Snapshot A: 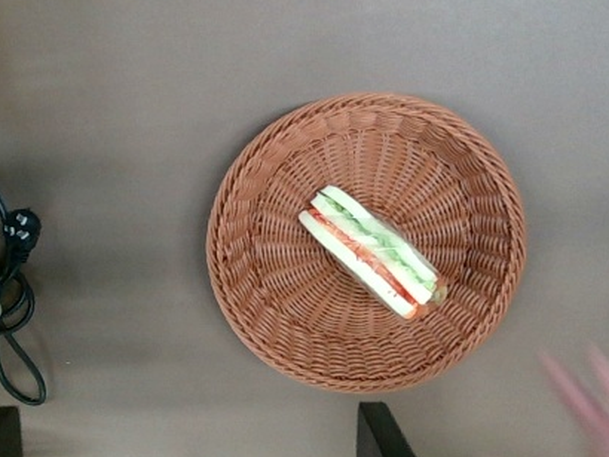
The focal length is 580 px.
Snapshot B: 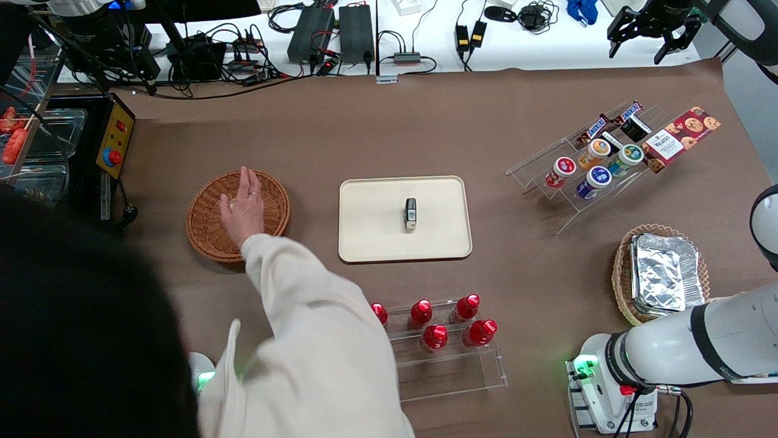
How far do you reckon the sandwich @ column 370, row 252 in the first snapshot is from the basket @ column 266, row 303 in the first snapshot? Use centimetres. 14.7
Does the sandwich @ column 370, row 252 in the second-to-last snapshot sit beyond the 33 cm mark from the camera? yes
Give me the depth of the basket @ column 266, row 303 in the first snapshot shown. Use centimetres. 59.3
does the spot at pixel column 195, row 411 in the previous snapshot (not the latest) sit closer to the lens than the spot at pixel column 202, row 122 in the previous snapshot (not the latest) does no
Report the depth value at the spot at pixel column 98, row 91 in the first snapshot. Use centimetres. 54.2
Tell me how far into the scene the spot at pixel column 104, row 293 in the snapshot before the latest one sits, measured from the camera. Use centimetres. 60.6
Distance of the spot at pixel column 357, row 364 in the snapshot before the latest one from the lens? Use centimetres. 59.7
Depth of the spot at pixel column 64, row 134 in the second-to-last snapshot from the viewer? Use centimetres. 55.3
